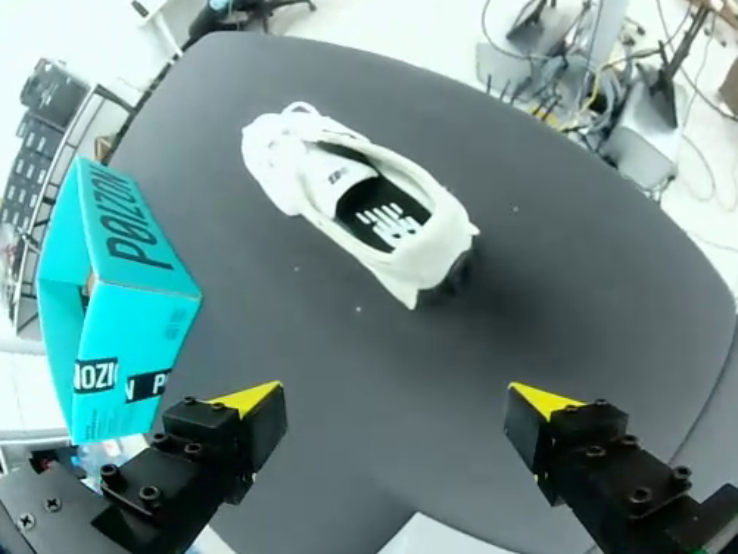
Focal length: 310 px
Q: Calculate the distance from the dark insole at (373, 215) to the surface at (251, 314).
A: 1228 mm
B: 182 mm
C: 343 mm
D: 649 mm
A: B: 182 mm
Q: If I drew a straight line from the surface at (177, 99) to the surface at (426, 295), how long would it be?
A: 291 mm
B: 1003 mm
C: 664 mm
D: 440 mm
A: C: 664 mm
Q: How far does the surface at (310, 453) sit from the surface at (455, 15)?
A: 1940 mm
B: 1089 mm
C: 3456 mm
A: A: 1940 mm
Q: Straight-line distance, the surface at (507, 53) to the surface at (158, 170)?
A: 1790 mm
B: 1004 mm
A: B: 1004 mm
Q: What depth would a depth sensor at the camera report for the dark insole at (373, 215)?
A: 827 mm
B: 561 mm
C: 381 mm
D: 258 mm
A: D: 258 mm
